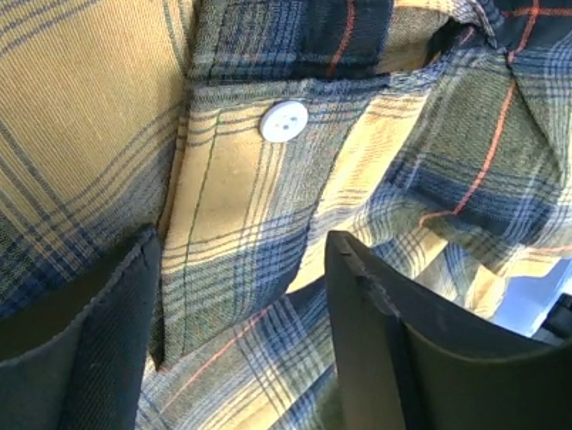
<question>What is the depth value of the point at x=283, y=121 (cm)? Roughly is fine. Tell me briefly.</question>
<answer>14 cm.</answer>
<question>How distant is the point at x=283, y=121 from pixel x=559, y=217 (cm)? Roughly is fine. Tell me briefly.</question>
<answer>~15 cm</answer>
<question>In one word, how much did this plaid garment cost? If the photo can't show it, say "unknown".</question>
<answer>Unknown</answer>
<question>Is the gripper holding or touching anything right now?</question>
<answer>Its open fingers are right by the plaid fabric, with a fold of it between them, but it isn't clear whether they're touching it.</answer>
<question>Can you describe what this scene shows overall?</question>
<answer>A close-up view shows rumpled plaid fabric in yellow, blue and green tones with thin reddish lines, and a pale round button sits on one part of it. Two dark gripper fingers reach in from the bottom of the view. A bit of a blue surface shows at the right edge.</answer>
<question>What's the as-the-crow-flies distance from pixel x=350, y=158 to pixel x=504, y=187 (cm)? Roughly is fine. Tell me briefly.</question>
<answer>My estimate is 8 cm.</answer>
<question>Need depth of pixel x=81, y=410 from the camera. I need it in cm. Roughly is fine. Tell me briefly.</question>
<answer>8 cm from the camera.</answer>
